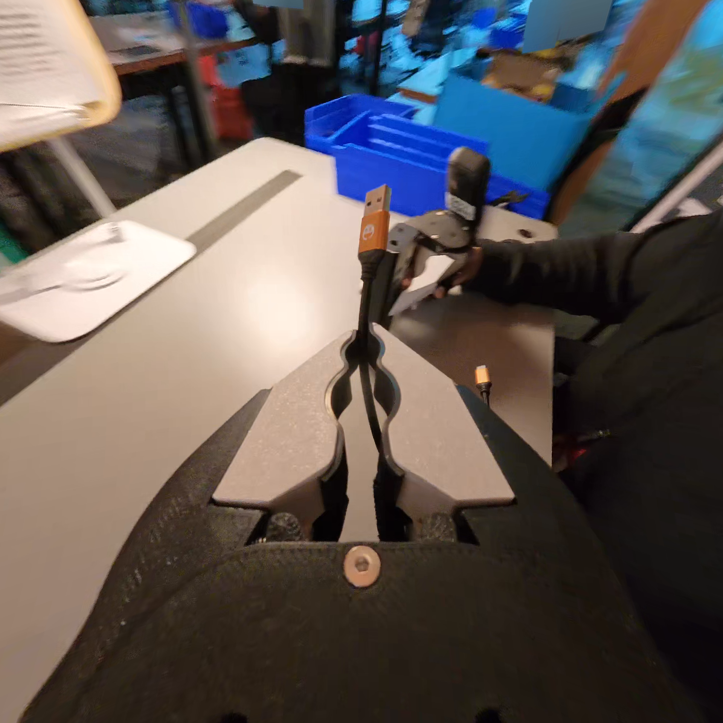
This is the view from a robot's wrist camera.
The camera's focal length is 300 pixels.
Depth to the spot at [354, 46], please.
401.7 cm
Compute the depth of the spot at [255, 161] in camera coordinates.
69.8 cm
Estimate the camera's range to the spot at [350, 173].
60.4 cm
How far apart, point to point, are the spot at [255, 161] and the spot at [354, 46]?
497.7 cm
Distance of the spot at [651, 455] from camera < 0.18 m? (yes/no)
no
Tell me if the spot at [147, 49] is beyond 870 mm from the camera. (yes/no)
yes
